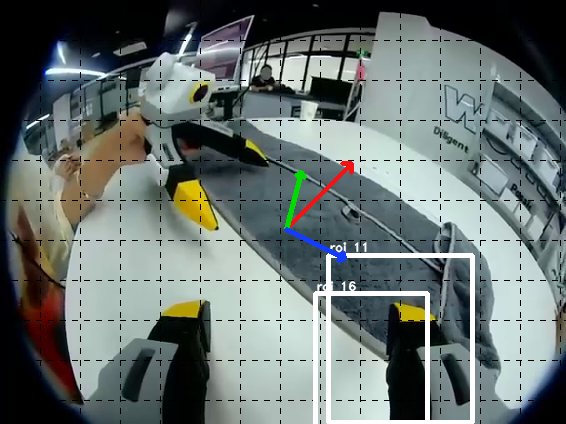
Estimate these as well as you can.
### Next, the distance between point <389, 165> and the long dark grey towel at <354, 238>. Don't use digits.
thirty-five centimetres

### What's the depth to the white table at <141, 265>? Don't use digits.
fourteen centimetres

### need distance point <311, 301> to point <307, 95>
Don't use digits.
two hundred eighty-five centimetres

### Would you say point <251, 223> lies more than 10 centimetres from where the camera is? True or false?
true

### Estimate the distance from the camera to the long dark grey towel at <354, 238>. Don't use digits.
twenty centimetres

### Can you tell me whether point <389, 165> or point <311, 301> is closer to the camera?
point <311, 301>

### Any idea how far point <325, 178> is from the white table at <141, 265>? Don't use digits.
twenty-eight centimetres

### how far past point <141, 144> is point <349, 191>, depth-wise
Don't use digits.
twelve centimetres

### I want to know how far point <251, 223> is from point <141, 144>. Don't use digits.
seventeen centimetres

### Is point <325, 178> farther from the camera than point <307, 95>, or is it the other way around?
point <307, 95>

